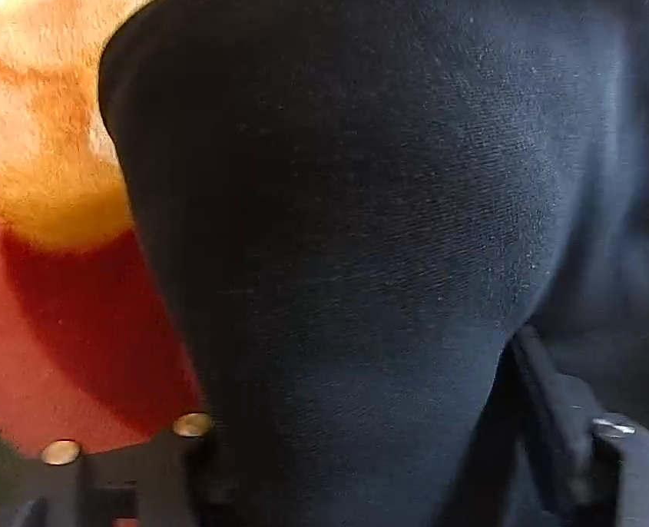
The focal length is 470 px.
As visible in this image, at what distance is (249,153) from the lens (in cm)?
7.2

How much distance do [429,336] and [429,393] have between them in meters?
0.012

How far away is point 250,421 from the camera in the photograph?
0.077 meters

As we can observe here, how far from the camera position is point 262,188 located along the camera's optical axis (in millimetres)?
73

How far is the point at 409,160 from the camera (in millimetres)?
72

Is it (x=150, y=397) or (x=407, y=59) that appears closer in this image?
(x=407, y=59)

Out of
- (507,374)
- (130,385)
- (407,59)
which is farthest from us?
(130,385)

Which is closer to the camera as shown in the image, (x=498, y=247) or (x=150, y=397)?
(x=498, y=247)

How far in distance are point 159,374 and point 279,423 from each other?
96 mm

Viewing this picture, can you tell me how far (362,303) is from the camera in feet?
0.249

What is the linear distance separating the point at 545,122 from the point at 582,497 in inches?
2.66

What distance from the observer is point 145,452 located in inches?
3.17

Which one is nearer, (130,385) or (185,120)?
(185,120)

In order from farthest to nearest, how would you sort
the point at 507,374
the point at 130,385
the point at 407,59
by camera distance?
the point at 130,385, the point at 507,374, the point at 407,59

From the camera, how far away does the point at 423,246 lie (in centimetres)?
7.6

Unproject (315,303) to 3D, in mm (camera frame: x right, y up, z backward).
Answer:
(-1, -6, -75)

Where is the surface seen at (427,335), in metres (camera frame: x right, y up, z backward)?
(0.017, -0.012, -0.080)

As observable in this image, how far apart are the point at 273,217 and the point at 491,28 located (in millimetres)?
49

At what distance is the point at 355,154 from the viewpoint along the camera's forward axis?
0.234ft

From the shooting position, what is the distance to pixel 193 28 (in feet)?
0.240

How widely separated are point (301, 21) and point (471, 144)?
3.4 centimetres

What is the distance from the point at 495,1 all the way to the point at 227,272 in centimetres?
6.6

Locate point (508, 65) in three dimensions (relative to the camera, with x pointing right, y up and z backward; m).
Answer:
(0.031, 0.034, -0.074)
